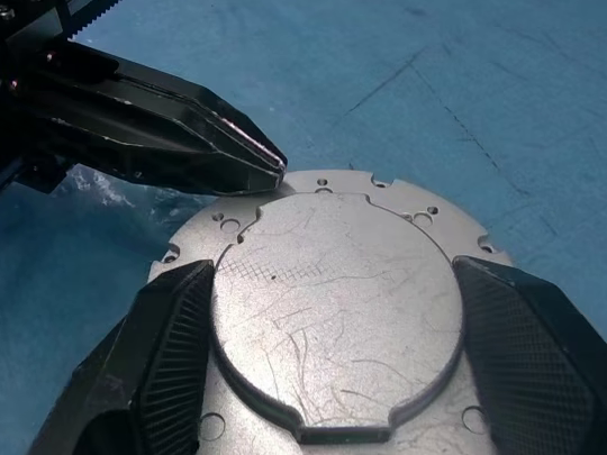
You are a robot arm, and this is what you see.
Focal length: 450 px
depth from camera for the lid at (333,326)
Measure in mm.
~92 mm
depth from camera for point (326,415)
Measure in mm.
~80 mm
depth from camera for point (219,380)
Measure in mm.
~90 mm
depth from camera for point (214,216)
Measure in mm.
~117 mm
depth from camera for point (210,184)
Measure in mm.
~121 mm
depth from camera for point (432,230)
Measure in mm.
~115 mm
